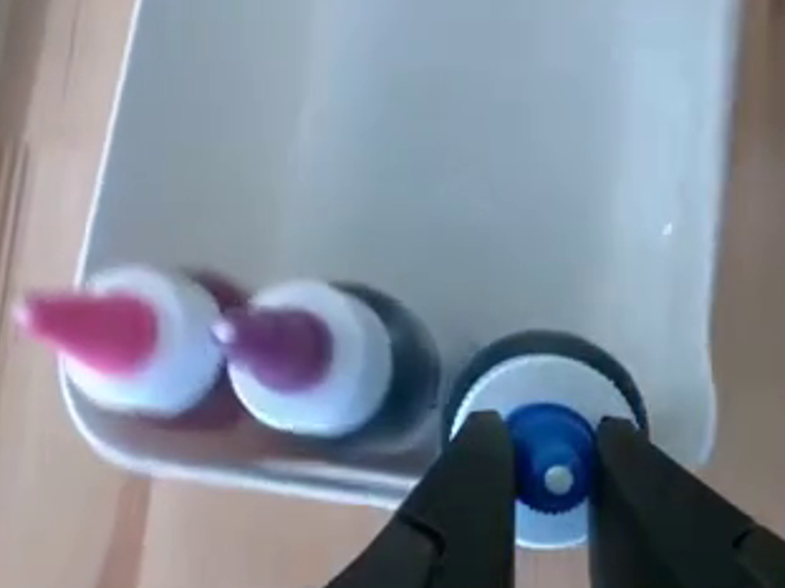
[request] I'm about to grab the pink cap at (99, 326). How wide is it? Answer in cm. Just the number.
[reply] 1.3
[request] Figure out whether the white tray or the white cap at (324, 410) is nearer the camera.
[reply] white cap
